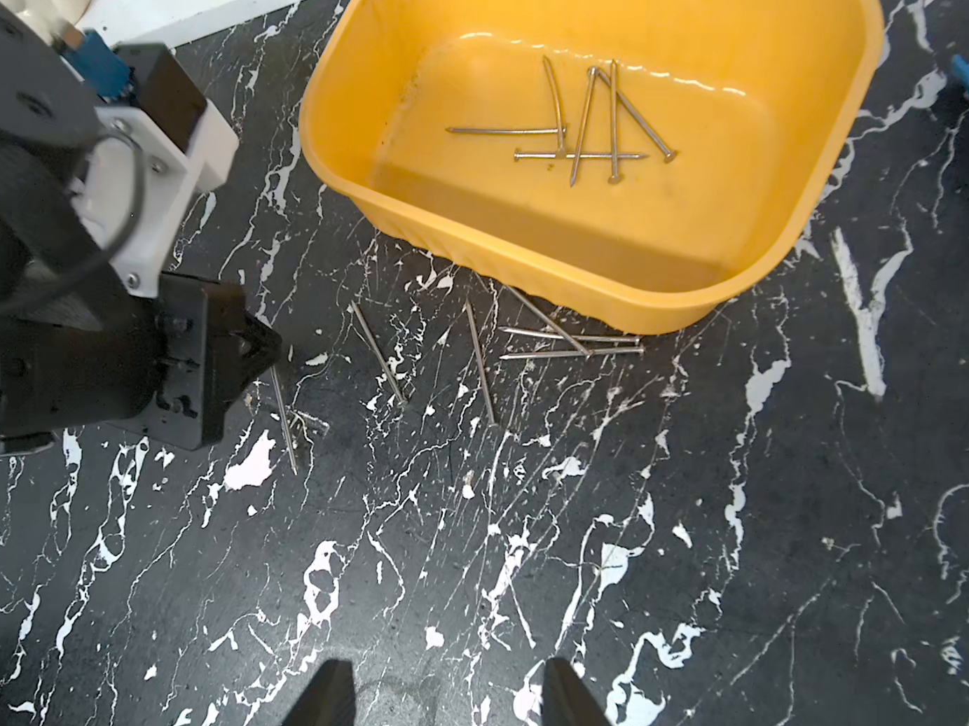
quick check: the short grey metal rod at pixel (x=351, y=304) left or right of the tool tip
=> left
Quick one: gripper-relative move to the yellow box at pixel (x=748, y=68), all three components (centimeters)? Roughly is fine. Leave out the unit. Positive means right and down and forward.
=> [15, -13, 23]
Estimate the distance from the fingertips to the nail at pixel (x=561, y=327). Report lengths in centimeters. Roughly is fine. Leave out the unit.
=> 20
